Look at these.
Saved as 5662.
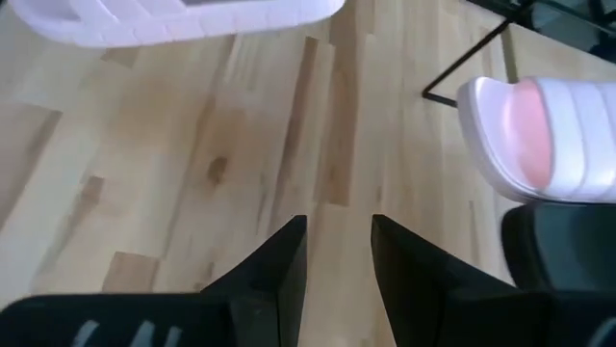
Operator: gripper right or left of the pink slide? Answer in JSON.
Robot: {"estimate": "left"}
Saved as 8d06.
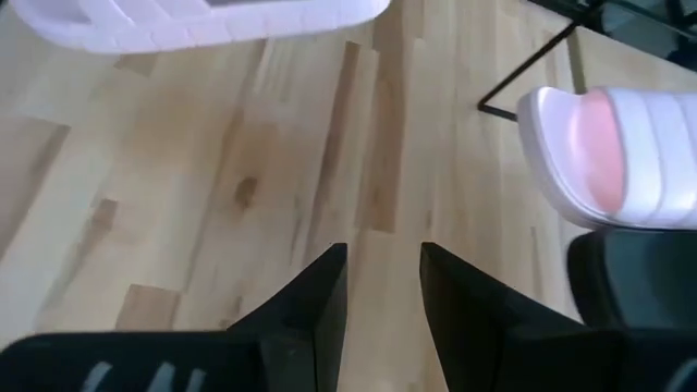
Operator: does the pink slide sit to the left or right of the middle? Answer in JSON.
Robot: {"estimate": "right"}
